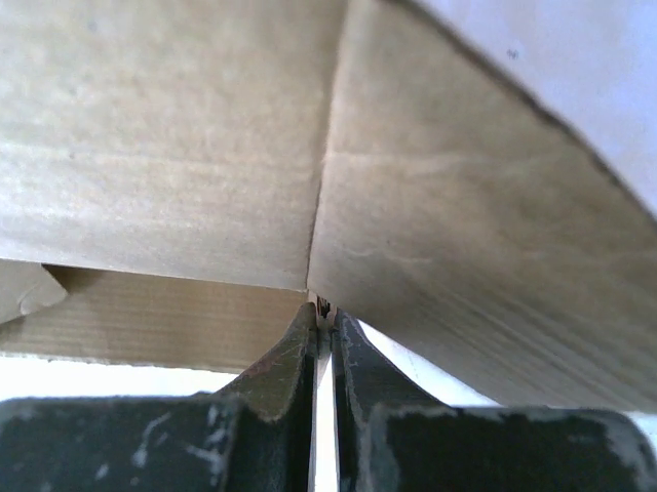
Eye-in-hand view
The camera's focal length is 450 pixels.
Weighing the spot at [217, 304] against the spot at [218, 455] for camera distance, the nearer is the spot at [218, 455].
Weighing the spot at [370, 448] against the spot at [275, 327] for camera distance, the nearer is the spot at [370, 448].
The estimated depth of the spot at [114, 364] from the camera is 20.1 cm.
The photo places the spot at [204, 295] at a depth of 20.6 cm.
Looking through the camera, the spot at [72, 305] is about 20.3 cm away.
